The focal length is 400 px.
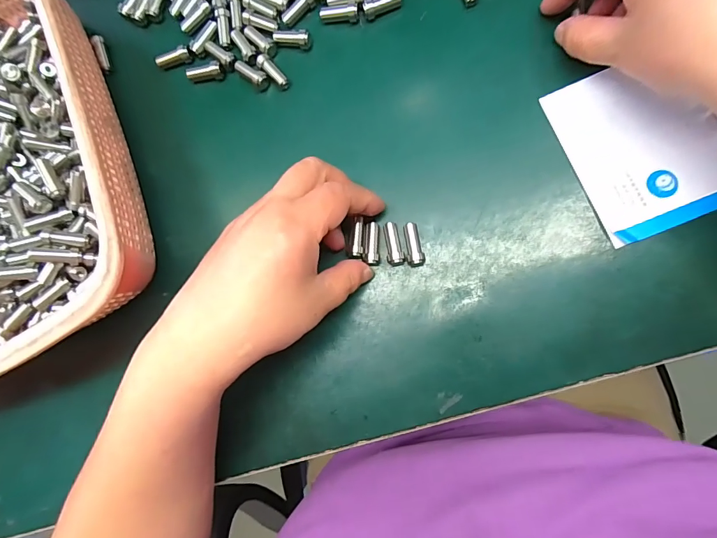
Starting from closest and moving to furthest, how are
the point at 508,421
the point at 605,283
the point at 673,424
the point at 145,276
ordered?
the point at 605,283
the point at 145,276
the point at 508,421
the point at 673,424

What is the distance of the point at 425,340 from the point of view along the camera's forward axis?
248 millimetres

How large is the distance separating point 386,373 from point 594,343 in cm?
12.5

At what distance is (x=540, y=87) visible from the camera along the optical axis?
252 millimetres

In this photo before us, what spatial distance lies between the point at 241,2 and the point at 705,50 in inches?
10.91

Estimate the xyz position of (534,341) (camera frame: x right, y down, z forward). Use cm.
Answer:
(10.6, 4.4, 23.8)

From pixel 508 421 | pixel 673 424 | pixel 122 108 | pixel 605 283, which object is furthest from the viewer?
pixel 673 424

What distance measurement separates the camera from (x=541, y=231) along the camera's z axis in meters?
0.244

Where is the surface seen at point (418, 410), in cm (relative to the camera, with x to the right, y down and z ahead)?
(3.7, 8.8, 24.4)

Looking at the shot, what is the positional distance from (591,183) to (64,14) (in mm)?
366

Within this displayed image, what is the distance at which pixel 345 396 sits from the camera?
24.9cm

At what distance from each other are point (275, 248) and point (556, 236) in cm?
17.0

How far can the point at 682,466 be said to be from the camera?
7.28 inches

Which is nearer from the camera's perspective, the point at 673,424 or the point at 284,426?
the point at 284,426

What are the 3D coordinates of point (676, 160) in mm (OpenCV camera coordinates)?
(188, -64, 234)

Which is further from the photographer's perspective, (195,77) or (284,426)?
(195,77)

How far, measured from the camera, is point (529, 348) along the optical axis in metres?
0.238

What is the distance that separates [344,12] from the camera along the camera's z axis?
27.0 cm

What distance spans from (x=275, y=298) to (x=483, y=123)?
0.175m

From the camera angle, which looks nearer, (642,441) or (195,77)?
(642,441)

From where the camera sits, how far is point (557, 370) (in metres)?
0.234

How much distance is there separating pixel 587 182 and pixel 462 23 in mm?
135

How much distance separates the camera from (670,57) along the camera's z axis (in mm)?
191
